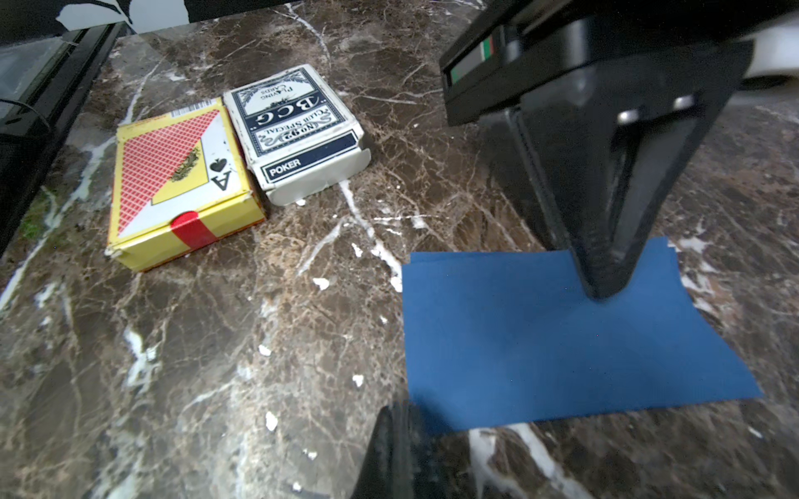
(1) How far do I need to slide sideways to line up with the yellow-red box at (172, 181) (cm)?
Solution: 12.1 centimetres to the left
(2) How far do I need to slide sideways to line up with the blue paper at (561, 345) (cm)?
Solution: 6.4 centimetres to the right
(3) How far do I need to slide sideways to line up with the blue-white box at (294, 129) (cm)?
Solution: 6.2 centimetres to the left
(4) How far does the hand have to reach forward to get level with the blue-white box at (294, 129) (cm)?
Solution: 11.7 centimetres
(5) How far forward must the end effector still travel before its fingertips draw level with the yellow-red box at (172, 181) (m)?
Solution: 0.087 metres
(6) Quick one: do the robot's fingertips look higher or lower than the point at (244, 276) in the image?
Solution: lower
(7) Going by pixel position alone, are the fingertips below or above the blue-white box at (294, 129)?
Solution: below
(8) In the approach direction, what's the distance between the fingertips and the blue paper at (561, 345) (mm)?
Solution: 21 millimetres
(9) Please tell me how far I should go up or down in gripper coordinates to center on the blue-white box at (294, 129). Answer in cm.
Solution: 7.6 centimetres up
